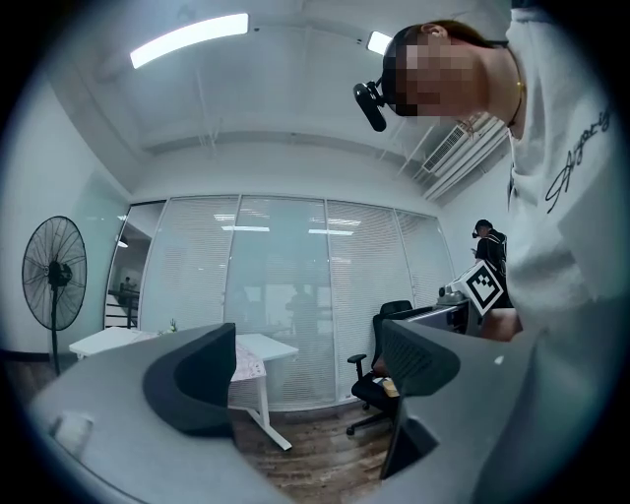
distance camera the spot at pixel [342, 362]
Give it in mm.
1314 mm.

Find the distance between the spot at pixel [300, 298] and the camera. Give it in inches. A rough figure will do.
58 in.

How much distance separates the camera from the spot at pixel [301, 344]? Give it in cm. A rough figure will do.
131 cm.

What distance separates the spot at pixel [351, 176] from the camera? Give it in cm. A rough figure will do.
218 cm.

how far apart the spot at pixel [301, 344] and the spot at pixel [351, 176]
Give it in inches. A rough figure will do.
94 in.

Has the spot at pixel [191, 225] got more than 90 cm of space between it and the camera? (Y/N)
Y.

